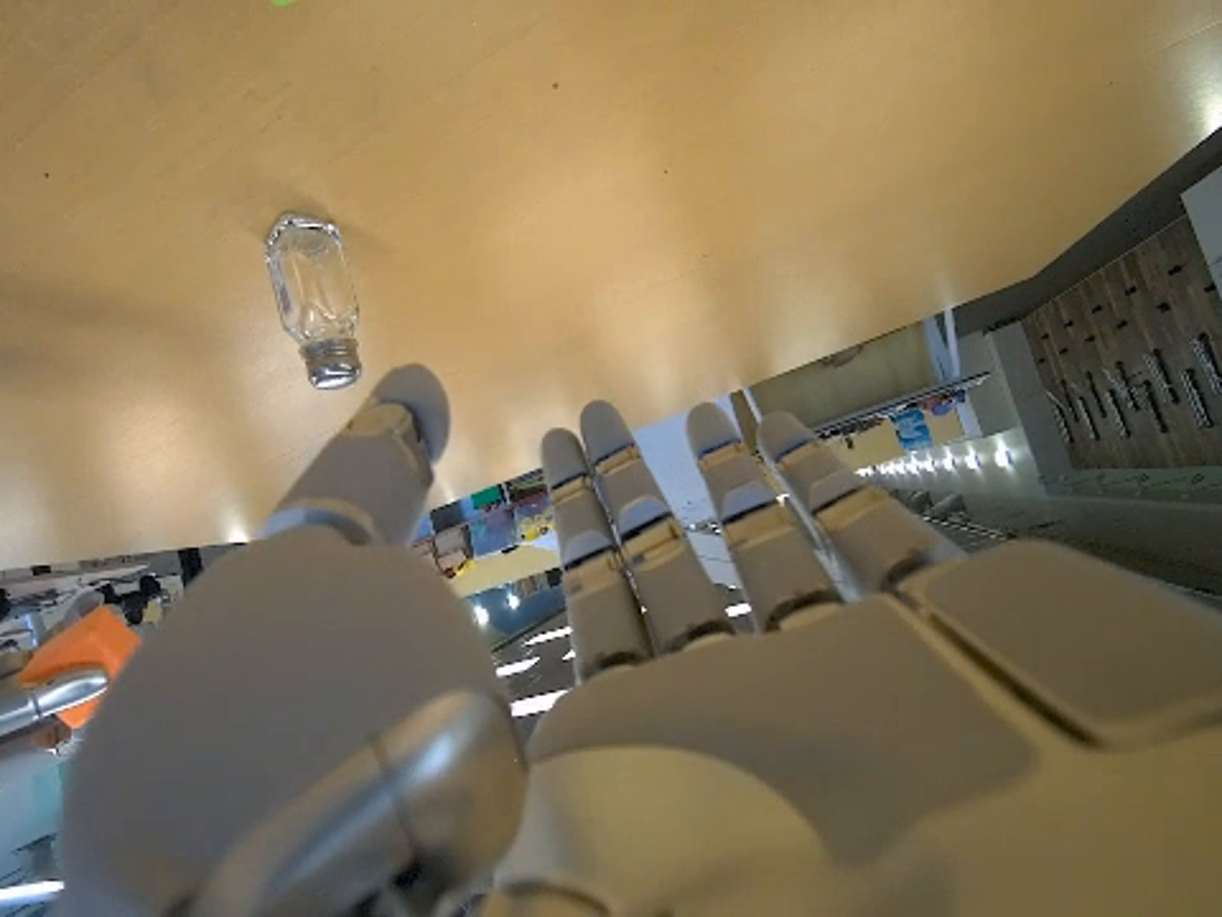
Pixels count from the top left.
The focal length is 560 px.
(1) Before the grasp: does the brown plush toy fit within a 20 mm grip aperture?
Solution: This photo doesn't show any brown plush toy.
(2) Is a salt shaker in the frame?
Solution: Yes
